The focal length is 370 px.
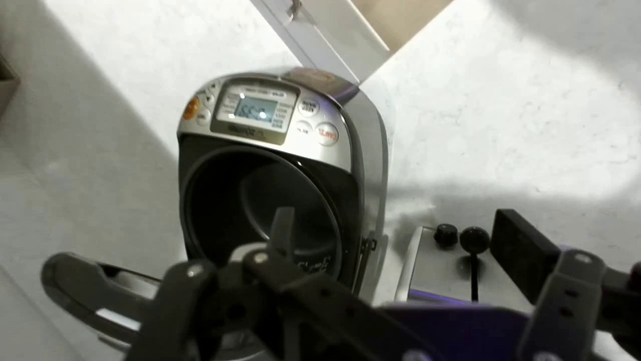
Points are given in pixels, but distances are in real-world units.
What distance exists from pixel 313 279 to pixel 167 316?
0.037m

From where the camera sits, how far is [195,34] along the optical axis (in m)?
0.539

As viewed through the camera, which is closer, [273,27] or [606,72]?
[606,72]

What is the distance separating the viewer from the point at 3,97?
2.335ft

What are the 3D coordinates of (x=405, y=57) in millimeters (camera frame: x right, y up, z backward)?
(102, 153, -454)

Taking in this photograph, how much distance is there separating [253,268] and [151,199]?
0.657 m

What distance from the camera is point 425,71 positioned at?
1.484 ft

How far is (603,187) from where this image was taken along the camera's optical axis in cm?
43.2

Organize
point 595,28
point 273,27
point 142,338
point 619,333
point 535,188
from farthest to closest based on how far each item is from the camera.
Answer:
1. point 273,27
2. point 535,188
3. point 595,28
4. point 619,333
5. point 142,338

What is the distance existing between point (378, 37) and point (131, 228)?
0.604 metres

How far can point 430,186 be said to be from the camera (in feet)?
1.647

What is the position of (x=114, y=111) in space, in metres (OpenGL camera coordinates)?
(-0.365, 0.124, -0.644)

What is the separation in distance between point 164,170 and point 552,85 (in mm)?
598

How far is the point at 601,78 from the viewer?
1.300 feet

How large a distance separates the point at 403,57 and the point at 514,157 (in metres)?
0.184

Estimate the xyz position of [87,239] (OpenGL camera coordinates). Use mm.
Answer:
(-514, -126, -804)

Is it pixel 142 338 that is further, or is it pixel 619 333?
pixel 619 333

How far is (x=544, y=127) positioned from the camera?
430 mm

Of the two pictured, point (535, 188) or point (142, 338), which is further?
point (535, 188)

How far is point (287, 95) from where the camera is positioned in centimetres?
35.7

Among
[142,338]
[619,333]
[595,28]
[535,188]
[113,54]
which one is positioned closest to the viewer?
[142,338]

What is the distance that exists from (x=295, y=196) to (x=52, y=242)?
2.265 ft

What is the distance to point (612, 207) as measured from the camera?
43.6 centimetres
